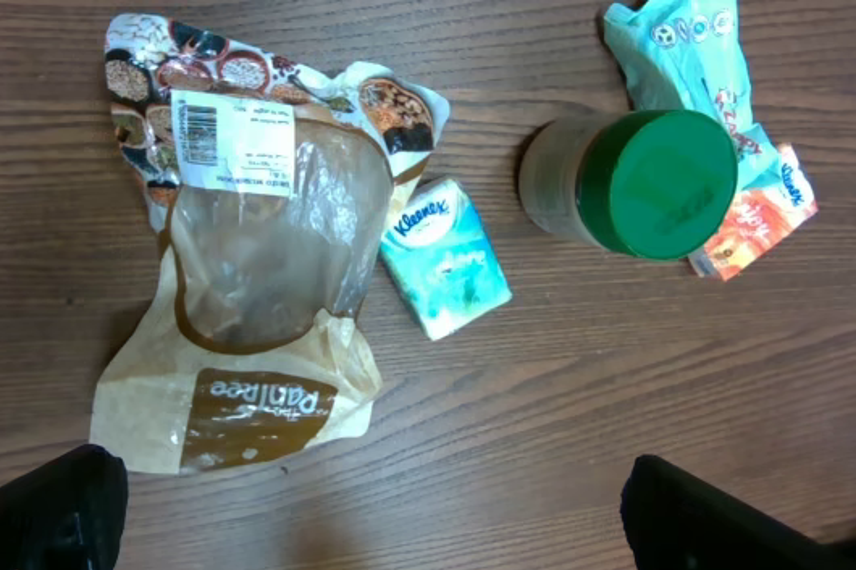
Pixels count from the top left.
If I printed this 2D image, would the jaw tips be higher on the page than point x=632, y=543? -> yes
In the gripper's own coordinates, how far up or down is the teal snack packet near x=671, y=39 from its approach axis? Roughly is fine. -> up by 7cm
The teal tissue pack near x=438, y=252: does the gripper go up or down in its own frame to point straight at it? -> down
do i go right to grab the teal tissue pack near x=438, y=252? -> yes
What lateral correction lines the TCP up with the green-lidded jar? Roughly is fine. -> right by 11cm
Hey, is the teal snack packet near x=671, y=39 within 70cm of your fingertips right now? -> yes
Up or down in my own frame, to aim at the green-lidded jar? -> up
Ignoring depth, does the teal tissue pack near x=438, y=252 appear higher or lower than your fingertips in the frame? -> higher
